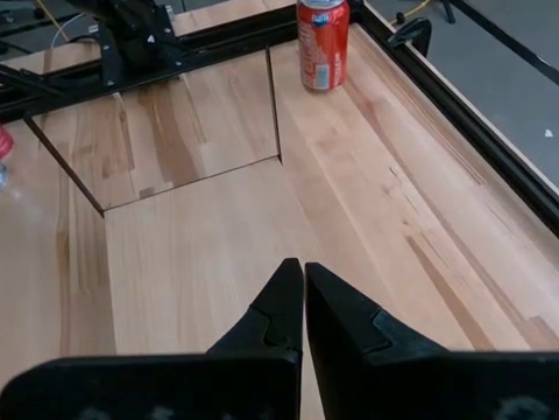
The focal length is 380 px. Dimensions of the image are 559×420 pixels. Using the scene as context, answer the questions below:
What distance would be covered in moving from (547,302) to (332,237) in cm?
20.8

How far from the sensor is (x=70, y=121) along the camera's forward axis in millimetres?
561

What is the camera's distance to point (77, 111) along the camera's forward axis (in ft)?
1.887

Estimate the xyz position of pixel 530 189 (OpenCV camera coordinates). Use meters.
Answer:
(0.270, -0.022, 0.406)

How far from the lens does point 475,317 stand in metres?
0.347

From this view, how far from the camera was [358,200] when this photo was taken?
435 mm

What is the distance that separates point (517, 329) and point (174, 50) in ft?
1.909

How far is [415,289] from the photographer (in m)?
0.368

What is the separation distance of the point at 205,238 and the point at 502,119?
1720 millimetres

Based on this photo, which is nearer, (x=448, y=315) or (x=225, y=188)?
(x=448, y=315)

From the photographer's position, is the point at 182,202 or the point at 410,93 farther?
the point at 410,93

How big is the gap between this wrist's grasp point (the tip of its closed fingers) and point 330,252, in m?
0.295

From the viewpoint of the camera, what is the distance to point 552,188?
400mm

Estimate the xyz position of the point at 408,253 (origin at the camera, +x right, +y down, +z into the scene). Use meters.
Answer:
(0.133, 0.045, 0.391)

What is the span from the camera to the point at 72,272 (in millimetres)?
411

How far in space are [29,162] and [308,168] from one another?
388 mm

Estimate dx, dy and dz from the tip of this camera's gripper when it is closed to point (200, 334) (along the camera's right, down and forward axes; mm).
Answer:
(-76, 86, 207)

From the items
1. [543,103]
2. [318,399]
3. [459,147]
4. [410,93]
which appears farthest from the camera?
[543,103]

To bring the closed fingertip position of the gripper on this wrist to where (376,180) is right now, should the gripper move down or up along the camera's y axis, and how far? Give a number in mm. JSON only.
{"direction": "up", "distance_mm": 54}

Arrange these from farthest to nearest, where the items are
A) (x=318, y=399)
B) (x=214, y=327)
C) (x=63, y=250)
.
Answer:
(x=63, y=250)
(x=214, y=327)
(x=318, y=399)

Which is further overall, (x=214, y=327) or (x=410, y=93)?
(x=410, y=93)

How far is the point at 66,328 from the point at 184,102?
34.7 cm

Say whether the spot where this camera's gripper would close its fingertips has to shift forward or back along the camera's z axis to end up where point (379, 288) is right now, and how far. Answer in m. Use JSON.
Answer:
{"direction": "forward", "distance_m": 0.263}

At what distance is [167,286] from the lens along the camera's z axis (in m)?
0.344

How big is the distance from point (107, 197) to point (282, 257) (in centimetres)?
25.5

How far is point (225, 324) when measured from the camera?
32.0 centimetres

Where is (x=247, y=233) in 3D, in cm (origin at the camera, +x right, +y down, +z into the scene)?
(-3.1, 2.3, 36.9)
